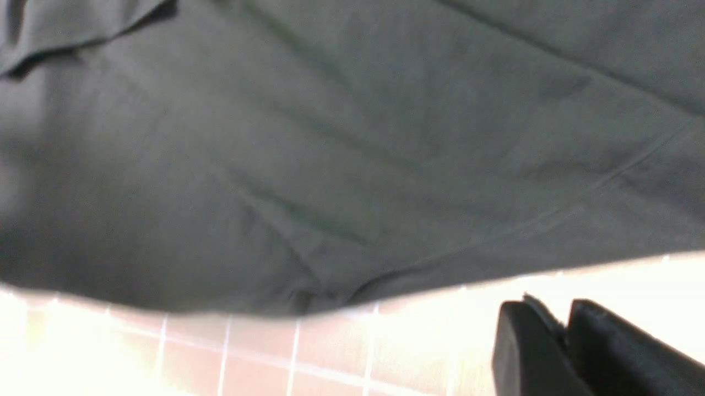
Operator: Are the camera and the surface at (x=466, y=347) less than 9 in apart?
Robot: No.
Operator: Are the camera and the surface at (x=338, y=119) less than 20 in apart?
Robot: Yes.
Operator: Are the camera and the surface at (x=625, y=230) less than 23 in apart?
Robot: Yes.
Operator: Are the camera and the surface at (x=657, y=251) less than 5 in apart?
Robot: No.
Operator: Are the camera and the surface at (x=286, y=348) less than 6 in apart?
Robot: No.
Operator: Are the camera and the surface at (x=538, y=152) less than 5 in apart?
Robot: No.
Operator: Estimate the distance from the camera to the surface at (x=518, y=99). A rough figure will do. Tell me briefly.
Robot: 11 in or so.
